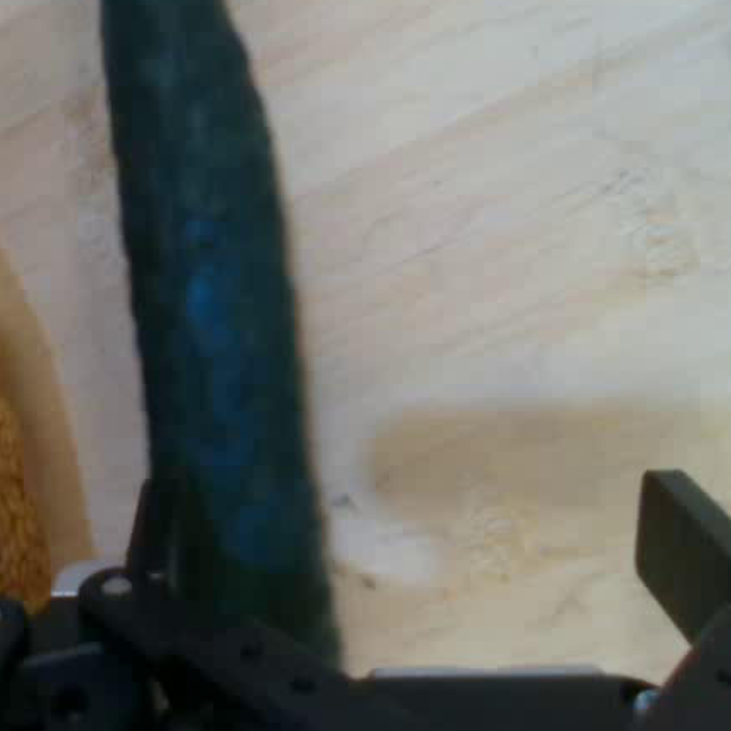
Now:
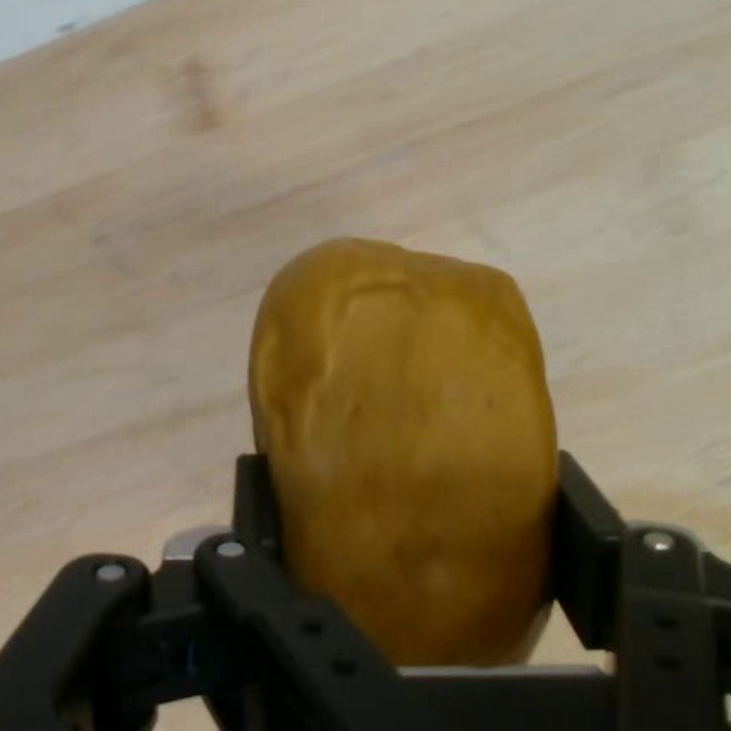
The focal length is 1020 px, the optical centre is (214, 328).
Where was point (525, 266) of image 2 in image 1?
out of view
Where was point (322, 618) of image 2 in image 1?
on the gripper
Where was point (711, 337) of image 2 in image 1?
out of view
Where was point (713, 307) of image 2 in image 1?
out of view
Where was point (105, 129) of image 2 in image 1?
out of view
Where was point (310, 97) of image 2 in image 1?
out of view
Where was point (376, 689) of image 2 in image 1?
on the gripper
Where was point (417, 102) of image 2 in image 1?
out of view
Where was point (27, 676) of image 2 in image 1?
on the gripper
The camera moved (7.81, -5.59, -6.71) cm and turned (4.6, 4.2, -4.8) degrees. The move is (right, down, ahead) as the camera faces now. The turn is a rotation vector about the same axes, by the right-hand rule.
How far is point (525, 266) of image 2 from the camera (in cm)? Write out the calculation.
Match in image 1: out of view, so can't triangulate
Depth ≈ 27.4 cm
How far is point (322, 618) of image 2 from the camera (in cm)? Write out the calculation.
Match in image 1: it moves with the camera, so can't triangulate
Depth ≈ 11.1 cm
